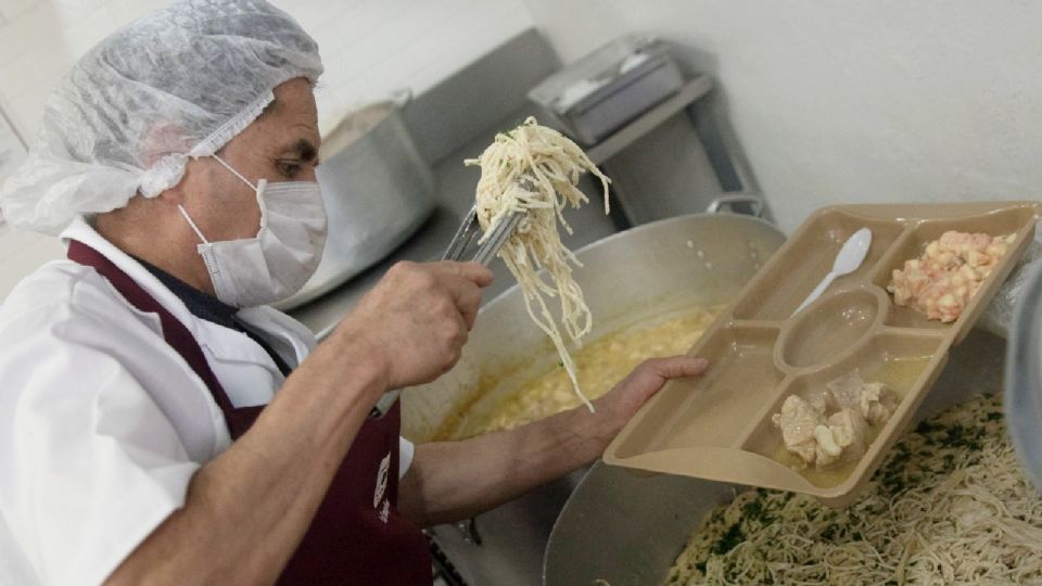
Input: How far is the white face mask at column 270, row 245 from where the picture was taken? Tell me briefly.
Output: About 1.23 metres.
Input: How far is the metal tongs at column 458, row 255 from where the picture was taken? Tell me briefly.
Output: About 1.25 metres.
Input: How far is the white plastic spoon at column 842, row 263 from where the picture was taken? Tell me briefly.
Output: About 1.27 metres.
